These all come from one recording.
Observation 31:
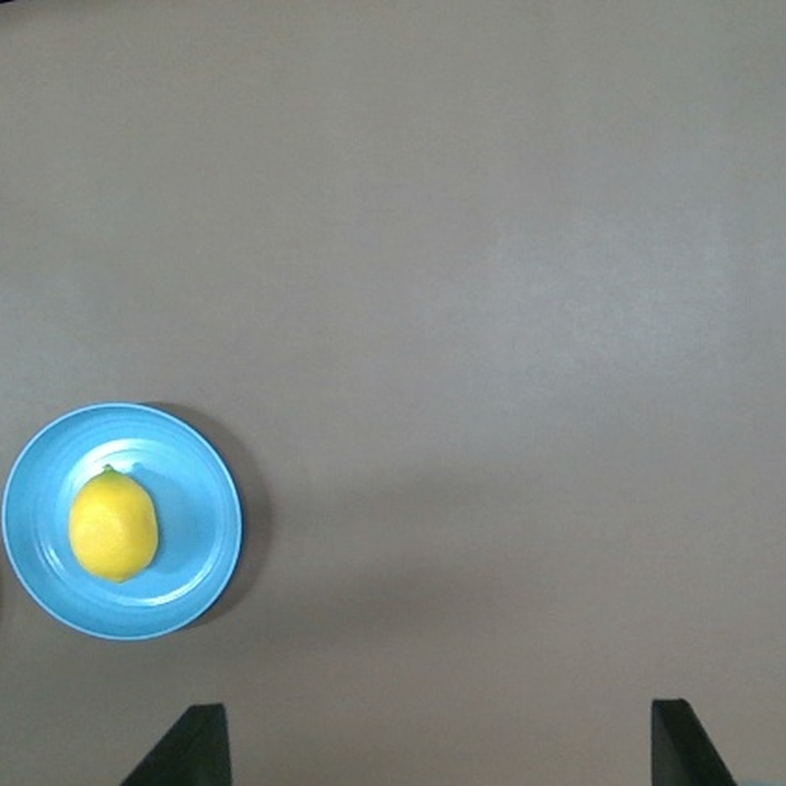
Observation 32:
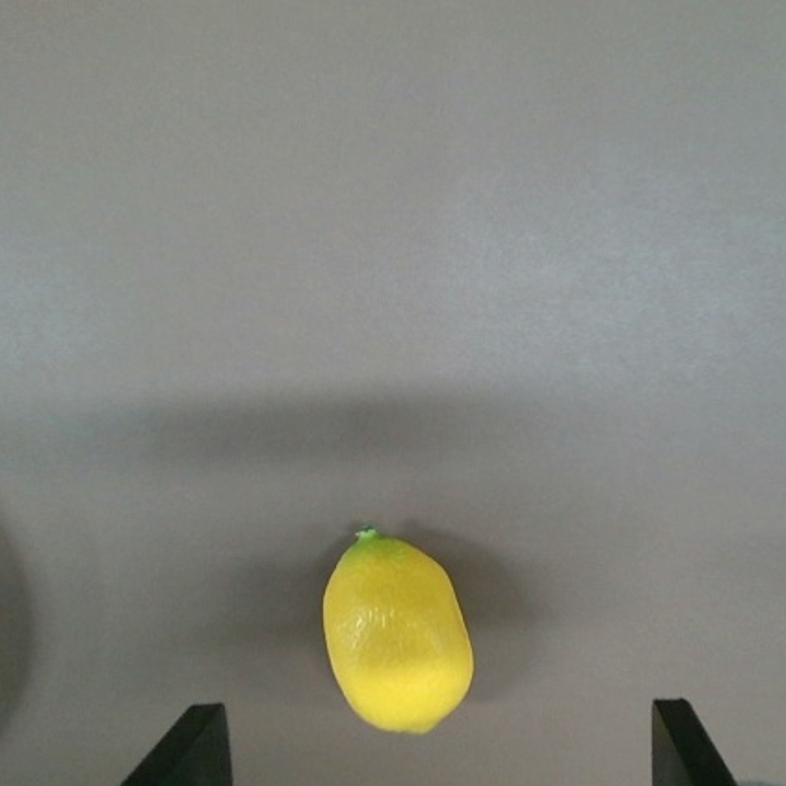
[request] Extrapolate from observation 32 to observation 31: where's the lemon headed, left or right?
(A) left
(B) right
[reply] (A)
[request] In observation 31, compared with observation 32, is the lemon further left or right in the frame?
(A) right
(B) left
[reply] (B)
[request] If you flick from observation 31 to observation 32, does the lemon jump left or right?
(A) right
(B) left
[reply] (A)
